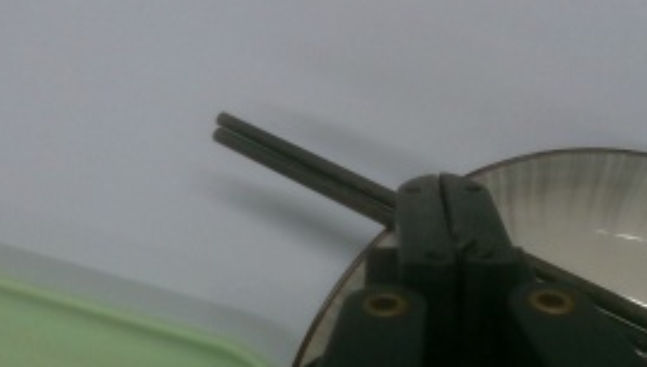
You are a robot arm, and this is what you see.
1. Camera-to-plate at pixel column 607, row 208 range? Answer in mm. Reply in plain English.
146 mm.
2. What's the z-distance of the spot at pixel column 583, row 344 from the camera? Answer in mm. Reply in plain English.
Around 57 mm.
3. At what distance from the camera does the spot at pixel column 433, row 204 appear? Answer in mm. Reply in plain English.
Roughly 91 mm from the viewpoint.
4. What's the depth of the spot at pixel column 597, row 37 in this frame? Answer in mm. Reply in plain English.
Somewhere near 185 mm.
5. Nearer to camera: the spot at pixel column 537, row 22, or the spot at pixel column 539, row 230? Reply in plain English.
The spot at pixel column 539, row 230.
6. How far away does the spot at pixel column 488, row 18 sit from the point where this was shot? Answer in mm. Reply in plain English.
It's about 194 mm away.
